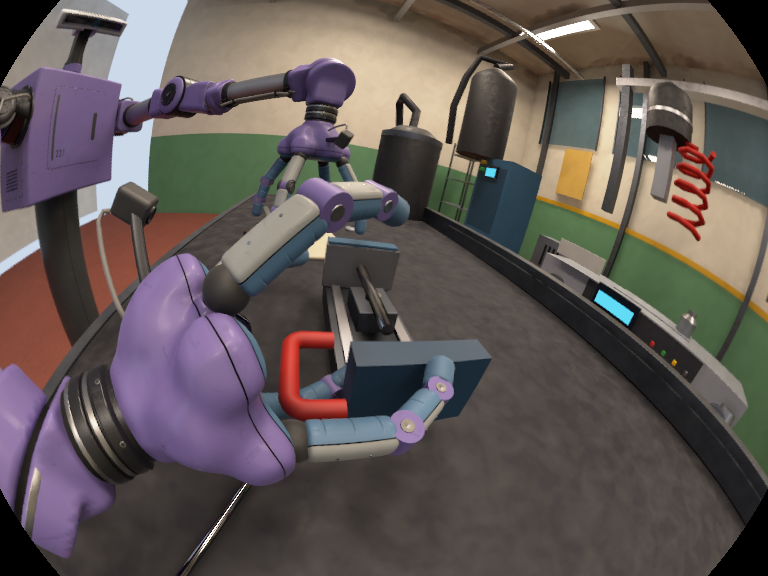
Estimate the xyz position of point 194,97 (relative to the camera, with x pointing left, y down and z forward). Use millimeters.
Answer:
(409, -411, 349)

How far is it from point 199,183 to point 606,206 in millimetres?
6623

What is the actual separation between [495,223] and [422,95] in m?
3.60

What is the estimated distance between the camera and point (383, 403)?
0.710 feet

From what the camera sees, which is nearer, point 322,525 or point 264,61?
point 322,525

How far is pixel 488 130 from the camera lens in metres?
2.41

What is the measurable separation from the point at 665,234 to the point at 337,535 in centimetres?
491.2

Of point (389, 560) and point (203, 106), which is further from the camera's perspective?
point (203, 106)

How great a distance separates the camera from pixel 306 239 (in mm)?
110

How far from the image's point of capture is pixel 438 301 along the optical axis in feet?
2.16

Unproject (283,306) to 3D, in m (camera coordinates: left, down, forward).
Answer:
(0.199, 0.037, 0.491)

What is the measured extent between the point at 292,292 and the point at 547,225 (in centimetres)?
569.6

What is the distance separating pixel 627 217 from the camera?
283.8cm

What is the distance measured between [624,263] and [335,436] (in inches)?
195.03

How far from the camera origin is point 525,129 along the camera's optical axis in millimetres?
4982

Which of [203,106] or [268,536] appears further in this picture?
[203,106]

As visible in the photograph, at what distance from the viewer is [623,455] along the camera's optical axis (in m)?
0.25

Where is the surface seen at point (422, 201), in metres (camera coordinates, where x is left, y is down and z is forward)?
(-0.261, -0.586, 1.693)

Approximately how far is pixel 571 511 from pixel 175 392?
1.355 ft

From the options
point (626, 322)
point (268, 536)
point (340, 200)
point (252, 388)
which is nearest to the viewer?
point (252, 388)

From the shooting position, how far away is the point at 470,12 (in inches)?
98.29

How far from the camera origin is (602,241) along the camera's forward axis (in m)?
3.43

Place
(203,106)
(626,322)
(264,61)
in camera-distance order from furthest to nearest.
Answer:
1. (264,61)
2. (626,322)
3. (203,106)
